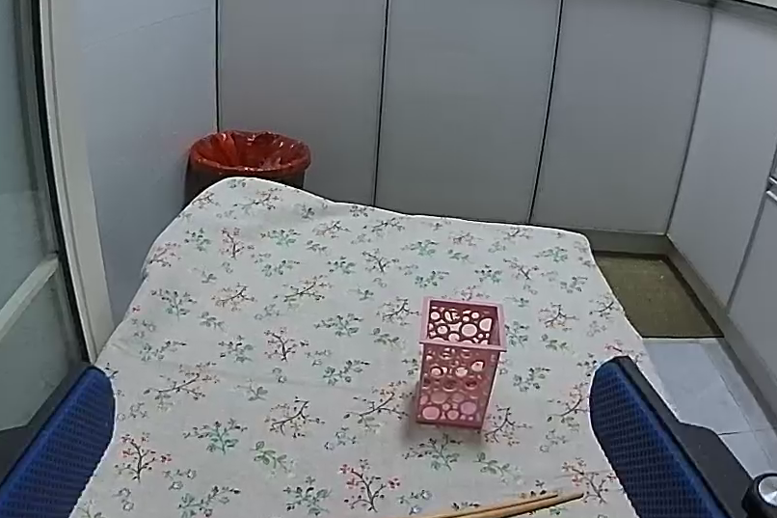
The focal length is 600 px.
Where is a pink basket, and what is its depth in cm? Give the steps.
Location: (468, 356)
Opposite edges: (422, 360), (497, 367)
Apparent size = √((497 - 422)² + (367 - 360)²) = 75 px
Real size ≈ 6.7 cm
Depth = focal length × real size / apparent size = 600 × 6.7 / 75 = 53.6 cm
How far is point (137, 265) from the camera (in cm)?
99.8
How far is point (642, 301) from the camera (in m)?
1.305
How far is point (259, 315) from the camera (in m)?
0.683
